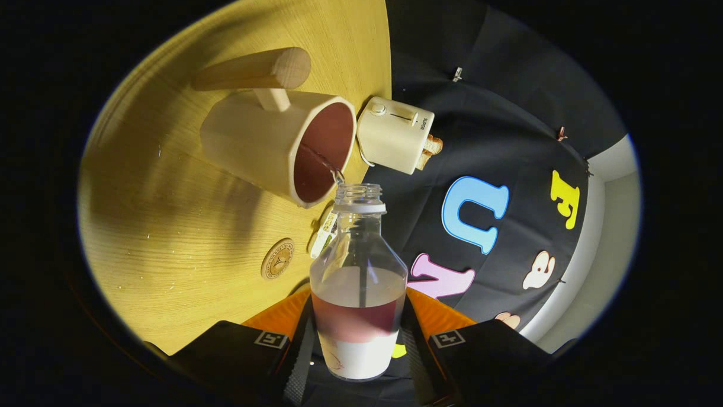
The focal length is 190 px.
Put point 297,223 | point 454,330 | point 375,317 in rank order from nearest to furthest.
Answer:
point 454,330 < point 375,317 < point 297,223

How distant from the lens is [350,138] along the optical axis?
136mm

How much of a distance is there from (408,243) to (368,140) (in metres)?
0.492

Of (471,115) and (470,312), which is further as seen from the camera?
(471,115)

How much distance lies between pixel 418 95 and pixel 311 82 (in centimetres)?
84.2

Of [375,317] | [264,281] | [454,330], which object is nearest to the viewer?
[454,330]

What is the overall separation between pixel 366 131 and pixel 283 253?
33.4 cm

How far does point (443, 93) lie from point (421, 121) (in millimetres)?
646

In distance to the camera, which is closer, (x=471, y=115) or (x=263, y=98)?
(x=263, y=98)

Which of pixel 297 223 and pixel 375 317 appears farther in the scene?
pixel 297 223

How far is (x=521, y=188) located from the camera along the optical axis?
711 mm

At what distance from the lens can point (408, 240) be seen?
2.420 ft

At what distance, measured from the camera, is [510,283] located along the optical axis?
2.159ft

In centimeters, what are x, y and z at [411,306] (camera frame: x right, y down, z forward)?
(3.1, 7.4, 10.3)

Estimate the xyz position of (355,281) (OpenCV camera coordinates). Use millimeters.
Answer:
(-3, 47, 95)

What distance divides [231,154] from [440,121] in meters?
0.944

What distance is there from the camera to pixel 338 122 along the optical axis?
124 mm

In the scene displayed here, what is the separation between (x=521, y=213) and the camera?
27.43 inches

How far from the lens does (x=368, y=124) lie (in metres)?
0.402

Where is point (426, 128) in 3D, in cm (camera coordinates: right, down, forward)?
(14.4, -19.1, 38.6)

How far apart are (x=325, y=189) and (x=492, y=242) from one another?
84.6 cm

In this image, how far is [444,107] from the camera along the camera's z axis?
802 mm

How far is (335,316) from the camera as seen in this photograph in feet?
0.301
